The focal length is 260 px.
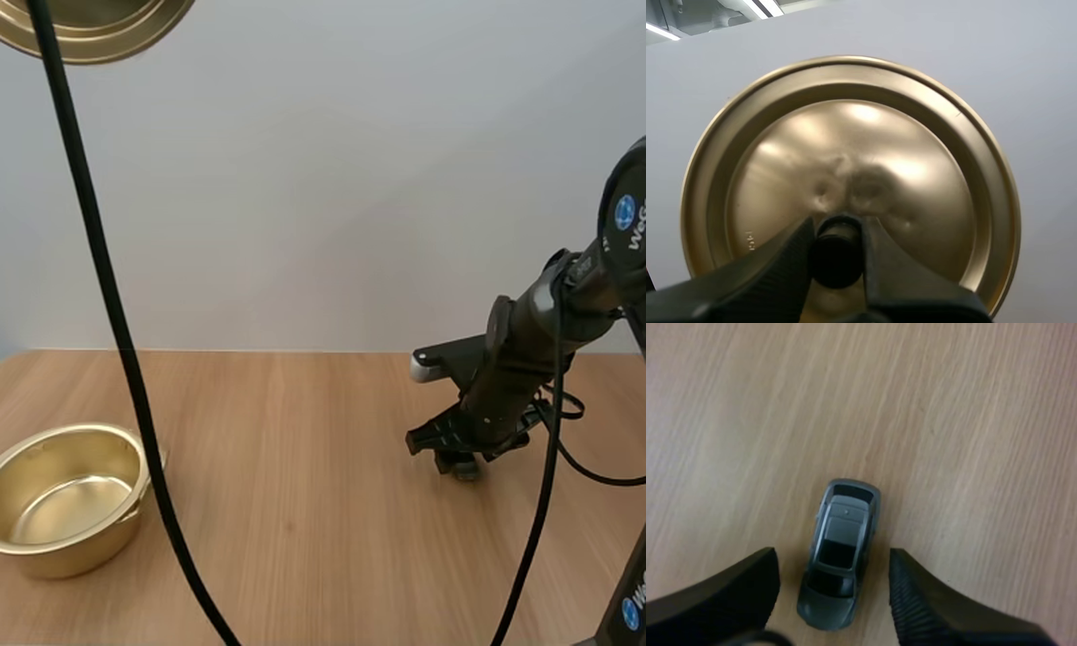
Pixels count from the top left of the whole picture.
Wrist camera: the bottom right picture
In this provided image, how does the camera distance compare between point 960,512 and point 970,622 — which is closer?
point 970,622

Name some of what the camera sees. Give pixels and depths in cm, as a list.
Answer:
- small grey toy car [840,555]: 10.9 cm

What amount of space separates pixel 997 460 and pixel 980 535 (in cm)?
4.0

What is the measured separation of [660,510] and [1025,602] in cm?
18.7

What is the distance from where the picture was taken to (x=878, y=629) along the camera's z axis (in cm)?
12.8

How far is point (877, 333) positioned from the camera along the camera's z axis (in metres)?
0.133

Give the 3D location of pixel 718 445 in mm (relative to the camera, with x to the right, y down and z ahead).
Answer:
(-70, -20, 126)

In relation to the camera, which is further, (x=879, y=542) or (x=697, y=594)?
(x=879, y=542)

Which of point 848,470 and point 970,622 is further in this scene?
point 848,470

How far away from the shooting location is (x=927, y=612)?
7.0cm

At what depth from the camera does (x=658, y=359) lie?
126mm

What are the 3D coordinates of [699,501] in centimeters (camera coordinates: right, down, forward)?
(-7.9, 0.7, 12.5)

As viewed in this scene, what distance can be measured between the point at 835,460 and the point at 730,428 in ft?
0.176

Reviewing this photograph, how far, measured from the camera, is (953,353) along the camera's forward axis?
136mm

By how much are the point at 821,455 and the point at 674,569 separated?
0.291 ft

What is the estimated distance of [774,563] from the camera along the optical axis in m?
0.114

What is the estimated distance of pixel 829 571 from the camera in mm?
109

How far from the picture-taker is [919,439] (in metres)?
0.133
